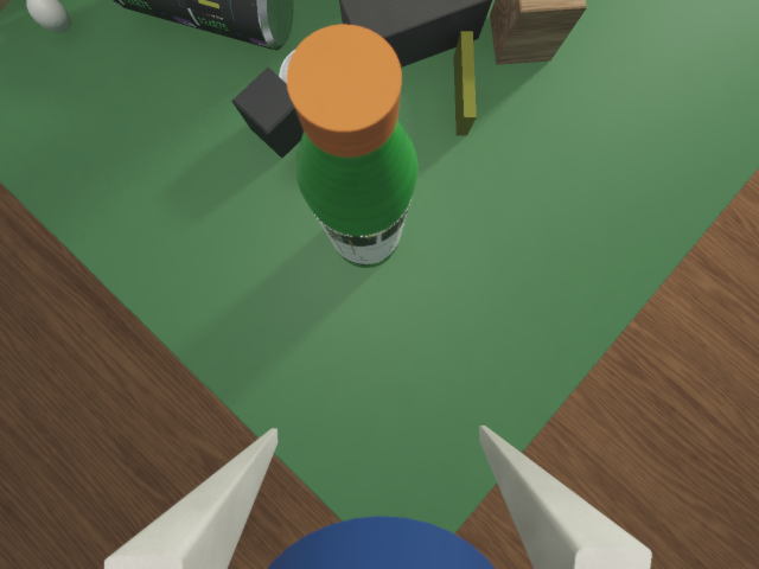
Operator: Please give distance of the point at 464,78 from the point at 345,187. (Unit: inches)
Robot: 7.4 inches
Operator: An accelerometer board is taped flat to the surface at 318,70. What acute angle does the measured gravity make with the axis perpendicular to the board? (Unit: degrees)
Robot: 0 degrees
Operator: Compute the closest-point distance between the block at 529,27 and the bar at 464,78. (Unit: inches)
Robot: 1.0 inches
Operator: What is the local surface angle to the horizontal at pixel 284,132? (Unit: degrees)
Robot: 90 degrees
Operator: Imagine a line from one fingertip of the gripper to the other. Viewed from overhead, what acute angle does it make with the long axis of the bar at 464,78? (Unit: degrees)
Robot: 90 degrees
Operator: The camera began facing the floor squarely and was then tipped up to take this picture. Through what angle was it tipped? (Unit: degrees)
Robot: 6 degrees
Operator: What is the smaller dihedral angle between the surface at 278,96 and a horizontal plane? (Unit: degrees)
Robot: 0 degrees
